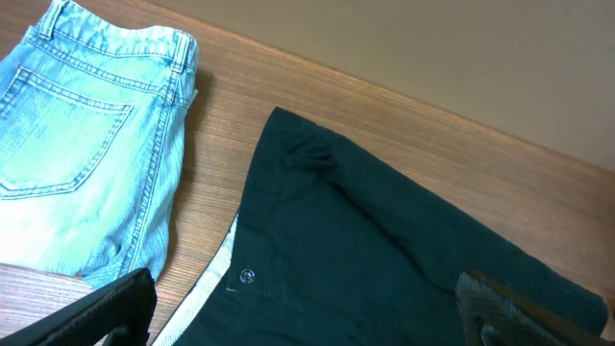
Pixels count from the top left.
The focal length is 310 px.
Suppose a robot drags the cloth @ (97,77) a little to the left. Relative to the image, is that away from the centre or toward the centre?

away from the centre

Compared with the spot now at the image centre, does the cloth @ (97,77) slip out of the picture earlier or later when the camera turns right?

earlier

